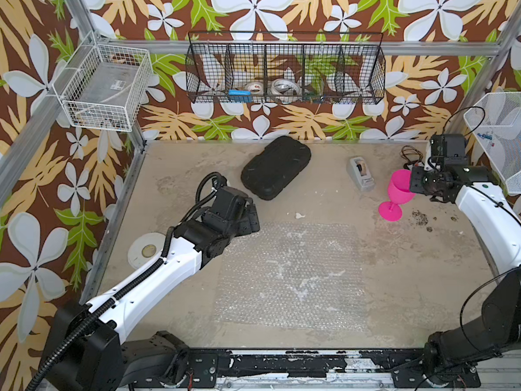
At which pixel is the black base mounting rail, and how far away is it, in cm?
(404, 368), 75.4 cm
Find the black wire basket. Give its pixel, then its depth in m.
(295, 68), 0.996 m
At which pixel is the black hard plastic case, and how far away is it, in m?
(266, 175), 1.063 m
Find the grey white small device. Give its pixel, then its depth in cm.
(363, 177), 108.4 cm
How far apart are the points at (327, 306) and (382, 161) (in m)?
0.587
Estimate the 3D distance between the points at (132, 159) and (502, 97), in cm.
127.9
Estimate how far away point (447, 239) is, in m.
0.979
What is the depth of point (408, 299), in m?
0.867
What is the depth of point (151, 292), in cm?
47.5
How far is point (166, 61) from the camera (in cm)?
100.9
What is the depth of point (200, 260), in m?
0.562
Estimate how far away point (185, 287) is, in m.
0.892
